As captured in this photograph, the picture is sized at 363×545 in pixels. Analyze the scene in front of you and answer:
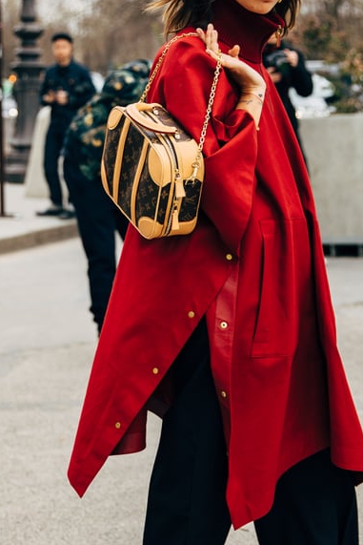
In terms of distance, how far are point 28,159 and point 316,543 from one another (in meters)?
14.8

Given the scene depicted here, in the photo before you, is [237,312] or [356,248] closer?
[237,312]

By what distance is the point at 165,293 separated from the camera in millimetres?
2590

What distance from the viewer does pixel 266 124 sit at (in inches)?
106

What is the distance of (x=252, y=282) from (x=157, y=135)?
38cm

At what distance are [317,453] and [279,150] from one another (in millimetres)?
711

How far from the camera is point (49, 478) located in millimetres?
4391

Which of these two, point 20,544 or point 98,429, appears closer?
point 98,429

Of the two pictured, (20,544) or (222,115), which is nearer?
(222,115)

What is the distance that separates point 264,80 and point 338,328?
165 inches

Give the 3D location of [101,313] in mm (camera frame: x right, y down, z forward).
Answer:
(-390, 199, 5858)

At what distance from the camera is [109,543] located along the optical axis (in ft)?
12.3

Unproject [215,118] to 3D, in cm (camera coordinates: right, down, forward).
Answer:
(7, -33, 259)

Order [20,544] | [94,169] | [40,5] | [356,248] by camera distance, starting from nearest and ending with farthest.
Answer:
[20,544]
[94,169]
[356,248]
[40,5]

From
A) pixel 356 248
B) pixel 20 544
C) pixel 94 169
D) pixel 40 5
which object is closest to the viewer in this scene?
pixel 20 544

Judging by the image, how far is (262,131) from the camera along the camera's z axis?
8.73 ft

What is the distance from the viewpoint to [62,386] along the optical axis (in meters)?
5.68

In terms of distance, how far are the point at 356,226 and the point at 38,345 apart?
12.6 ft

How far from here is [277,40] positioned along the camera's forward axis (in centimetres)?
287

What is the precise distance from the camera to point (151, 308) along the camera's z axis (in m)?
2.60

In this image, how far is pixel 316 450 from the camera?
2768mm

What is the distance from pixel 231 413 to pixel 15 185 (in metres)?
14.4

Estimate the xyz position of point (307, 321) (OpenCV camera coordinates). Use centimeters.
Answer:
(29, 11, 275)
